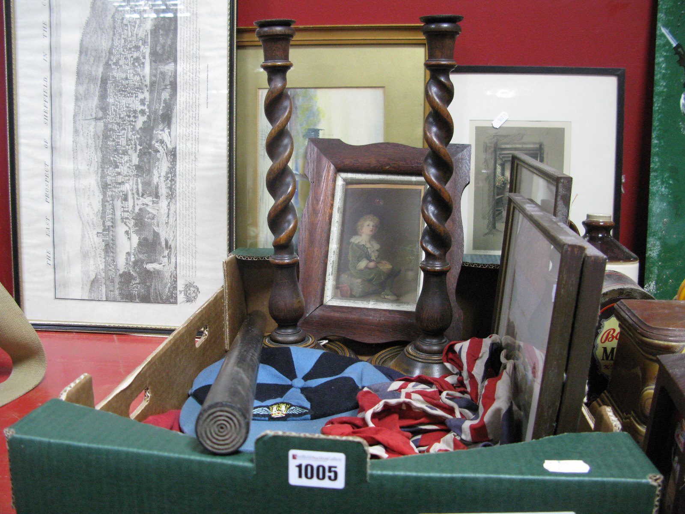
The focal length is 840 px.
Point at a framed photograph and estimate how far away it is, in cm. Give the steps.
Position in the image: (546, 317)
Edges: (538, 205), (551, 434)
Span in pixels = sqrt((551 - 538)^2 + (434 - 205)^2) = 229 px
Physical span ≈ 18.1 cm
Depth = focal length * physical span / span in pixels = 840 * 18.1 / 229 = 66.4 cm
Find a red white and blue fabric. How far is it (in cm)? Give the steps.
Position in the image: (438, 405)
Edges: (321, 431), (537, 351)
Span in pixels = sqrt((537 - 321)^2 + (431 - 351)^2) = 230 px
Physical span ≈ 22.0 cm
Depth = focal length * physical span / span in pixels = 840 * 22.0 / 230 = 80.3 cm
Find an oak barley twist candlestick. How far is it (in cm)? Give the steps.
Position in the image: (436, 204)
Edges: (427, 374), (444, 15)
Span in pixels = sqrt((444 - 427)^2 + (374 - 15)^2) = 359 px
Physical span ≈ 39.5 cm
Depth = focal length * physical span / span in pixels = 840 * 39.5 / 359 = 92.4 cm
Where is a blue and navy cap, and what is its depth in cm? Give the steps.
Position in the image: (299, 384)
Edges: (190, 390), (390, 378)
Span in pixels = sqrt((390 - 190)^2 + (390 - 378)^2) = 200 px
Physical span ≈ 21.3 cm
Depth = focal length * physical span / span in pixels = 840 * 21.3 / 200 = 89.5 cm
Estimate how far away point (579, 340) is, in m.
0.631
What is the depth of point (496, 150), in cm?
115.1
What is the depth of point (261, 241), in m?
1.215
